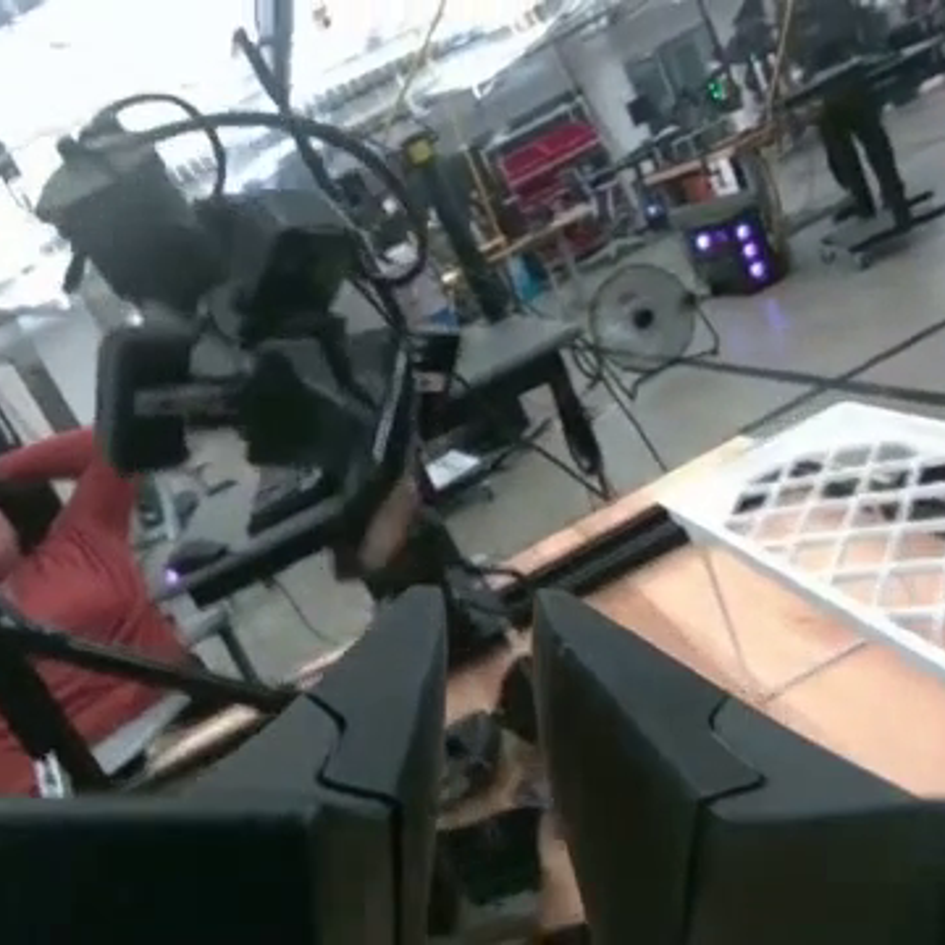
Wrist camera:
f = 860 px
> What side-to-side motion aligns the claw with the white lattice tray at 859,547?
right 19.6 centimeters
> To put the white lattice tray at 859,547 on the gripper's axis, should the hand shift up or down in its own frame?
down
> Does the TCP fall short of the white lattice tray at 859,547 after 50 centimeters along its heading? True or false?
false
